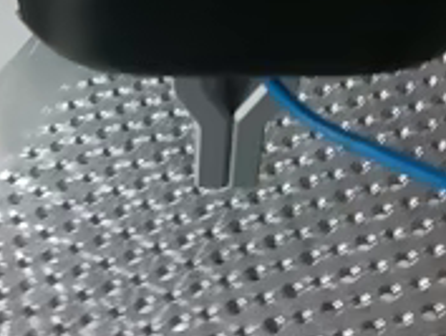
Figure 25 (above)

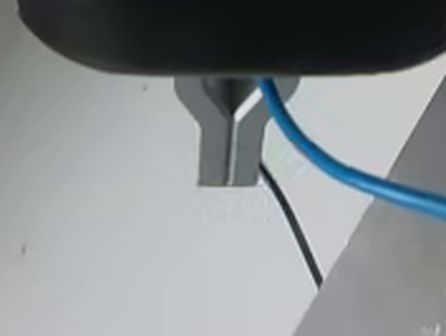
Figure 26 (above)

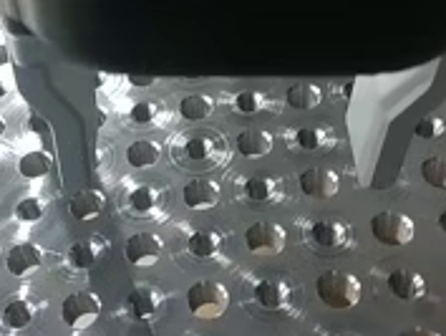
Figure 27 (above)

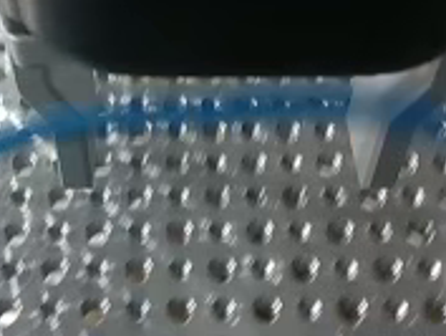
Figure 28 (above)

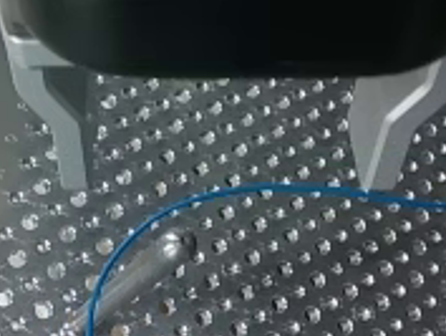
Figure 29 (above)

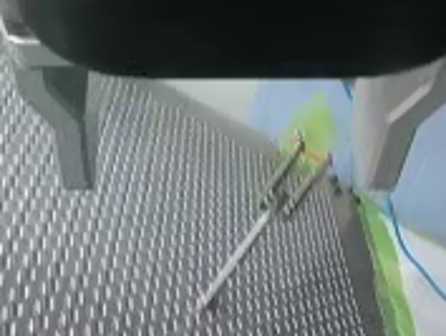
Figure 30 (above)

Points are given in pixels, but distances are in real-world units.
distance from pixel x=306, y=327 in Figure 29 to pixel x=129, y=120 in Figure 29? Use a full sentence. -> Pixel x=306, y=327 in Figure 29 and pixel x=129, y=120 in Figure 29 sit about 14.8 cm from each other.
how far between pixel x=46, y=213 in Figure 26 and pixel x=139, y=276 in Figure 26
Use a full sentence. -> The vector from pixel x=46, y=213 in Figure 26 to pixel x=139, y=276 in Figure 26 has a length of 26.8 cm.
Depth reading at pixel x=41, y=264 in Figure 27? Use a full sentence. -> From where the picture was taken, pixel x=41, y=264 in Figure 27 is about 17.8 cm away.
